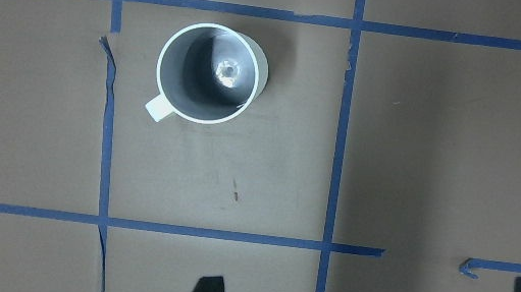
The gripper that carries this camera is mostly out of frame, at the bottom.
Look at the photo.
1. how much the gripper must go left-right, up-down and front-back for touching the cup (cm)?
About 13.3 centimetres to the left, 7.6 centimetres up and 33.1 centimetres forward.
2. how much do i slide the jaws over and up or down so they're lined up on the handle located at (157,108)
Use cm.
I'd say 18.6 centimetres to the left and 3.5 centimetres up.
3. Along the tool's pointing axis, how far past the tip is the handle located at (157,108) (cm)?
The handle located at (157,108): 32.2 centimetres.
